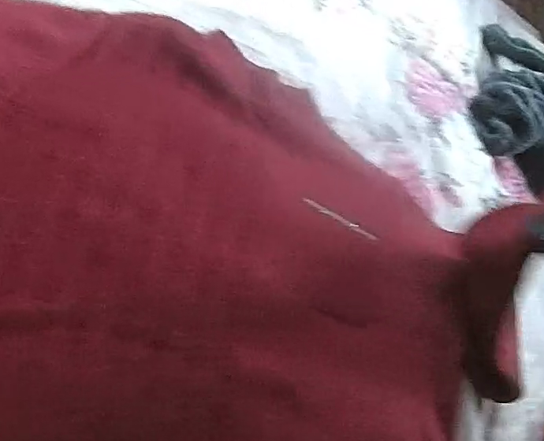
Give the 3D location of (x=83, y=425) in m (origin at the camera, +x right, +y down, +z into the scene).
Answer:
(-0.103, 0.104, 0.229)

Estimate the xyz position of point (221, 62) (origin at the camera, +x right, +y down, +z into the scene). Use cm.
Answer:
(-4.5, -14.3, 42.0)

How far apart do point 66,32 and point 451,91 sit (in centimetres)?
62.9

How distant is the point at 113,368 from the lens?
0.253 m

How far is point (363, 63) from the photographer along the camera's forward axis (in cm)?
62.7

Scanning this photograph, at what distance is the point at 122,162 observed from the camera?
0.307m

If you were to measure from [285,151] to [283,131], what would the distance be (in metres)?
0.024

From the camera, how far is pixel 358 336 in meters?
0.376

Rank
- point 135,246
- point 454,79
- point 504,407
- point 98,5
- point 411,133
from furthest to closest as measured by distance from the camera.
point 454,79 > point 411,133 > point 504,407 > point 98,5 > point 135,246

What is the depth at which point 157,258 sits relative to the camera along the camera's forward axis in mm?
298

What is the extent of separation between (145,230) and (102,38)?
159 mm

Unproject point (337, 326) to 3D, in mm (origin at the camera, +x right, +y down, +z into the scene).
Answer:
(51, 82, 368)

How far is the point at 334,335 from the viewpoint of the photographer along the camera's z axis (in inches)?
14.26

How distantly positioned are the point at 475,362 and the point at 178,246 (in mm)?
341

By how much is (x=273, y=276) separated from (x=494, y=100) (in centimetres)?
63.4

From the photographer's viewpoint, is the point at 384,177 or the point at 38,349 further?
the point at 384,177

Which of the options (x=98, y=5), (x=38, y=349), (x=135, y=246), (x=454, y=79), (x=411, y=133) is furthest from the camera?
(x=454, y=79)

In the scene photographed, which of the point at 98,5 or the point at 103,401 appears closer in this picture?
the point at 103,401

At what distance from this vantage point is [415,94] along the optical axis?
67.5 cm

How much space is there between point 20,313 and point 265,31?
411 millimetres

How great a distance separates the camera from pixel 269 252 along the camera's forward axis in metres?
0.352

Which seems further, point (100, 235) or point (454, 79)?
point (454, 79)

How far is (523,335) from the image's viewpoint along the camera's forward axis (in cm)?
57.2
